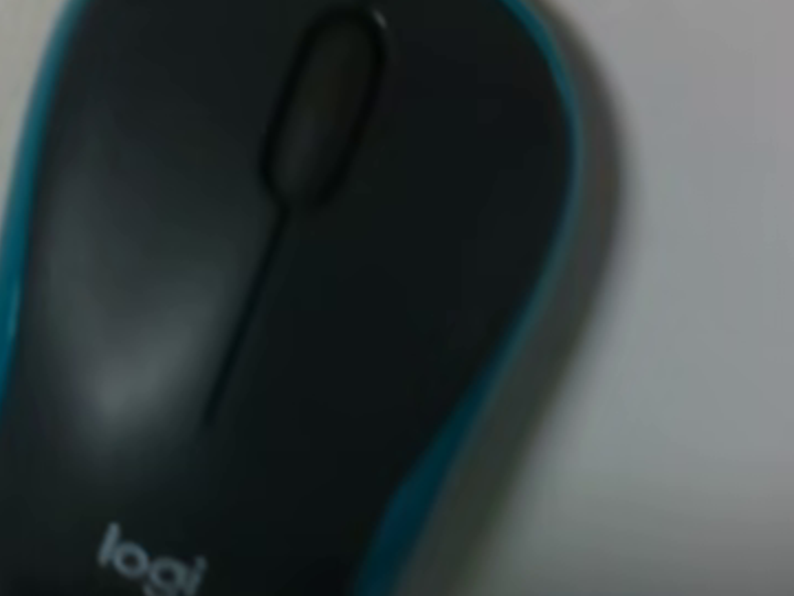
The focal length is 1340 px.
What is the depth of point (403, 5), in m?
0.131
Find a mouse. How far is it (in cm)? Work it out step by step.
Position in the image: (282, 245)
Edges: (1, 237), (504, 371)
Span in pixels = sqrt((504 - 1)^2 + (371 - 237)^2) = 521 px
Real span ≈ 5.2 cm
Distance from the camera = focal length * real span / span in pixels = 1340 * 5.2 / 521 = 13.4 cm
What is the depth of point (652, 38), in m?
0.151
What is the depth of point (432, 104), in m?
0.131
